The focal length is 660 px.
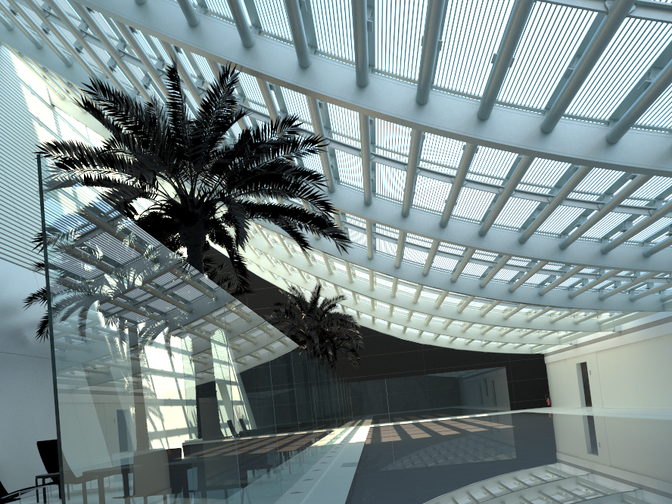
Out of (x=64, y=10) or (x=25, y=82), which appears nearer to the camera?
(x=64, y=10)

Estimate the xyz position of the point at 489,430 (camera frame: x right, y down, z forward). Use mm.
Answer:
(5209, 6000, 21850)

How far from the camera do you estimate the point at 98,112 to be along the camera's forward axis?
35.7ft

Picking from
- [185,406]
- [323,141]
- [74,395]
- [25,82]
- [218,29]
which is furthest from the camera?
[25,82]

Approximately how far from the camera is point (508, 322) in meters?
27.8

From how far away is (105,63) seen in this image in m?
16.0

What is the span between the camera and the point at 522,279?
2005 centimetres

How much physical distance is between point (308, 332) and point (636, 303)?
1319cm

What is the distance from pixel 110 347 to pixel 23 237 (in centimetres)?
1570

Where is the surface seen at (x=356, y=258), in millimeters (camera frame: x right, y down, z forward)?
(698, 241, 22582)

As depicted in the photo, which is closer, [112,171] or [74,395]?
[74,395]

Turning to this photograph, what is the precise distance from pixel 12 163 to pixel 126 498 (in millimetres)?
17719

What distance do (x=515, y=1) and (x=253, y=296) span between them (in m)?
34.6

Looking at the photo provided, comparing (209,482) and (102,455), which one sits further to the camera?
(209,482)

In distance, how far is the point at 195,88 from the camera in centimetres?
1410

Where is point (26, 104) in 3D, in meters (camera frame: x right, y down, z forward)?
(-9.96, -4.68, 22.01)

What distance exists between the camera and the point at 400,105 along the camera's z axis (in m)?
10.6

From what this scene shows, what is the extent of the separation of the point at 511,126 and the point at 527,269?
31.2 feet

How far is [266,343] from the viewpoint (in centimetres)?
974

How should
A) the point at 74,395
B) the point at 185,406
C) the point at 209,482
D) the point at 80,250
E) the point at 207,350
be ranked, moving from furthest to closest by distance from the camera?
1. the point at 207,350
2. the point at 209,482
3. the point at 185,406
4. the point at 80,250
5. the point at 74,395

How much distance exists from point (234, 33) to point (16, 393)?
9.16 m

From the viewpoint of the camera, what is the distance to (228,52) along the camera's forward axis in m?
11.0

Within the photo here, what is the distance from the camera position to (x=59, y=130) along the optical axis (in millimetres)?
24264
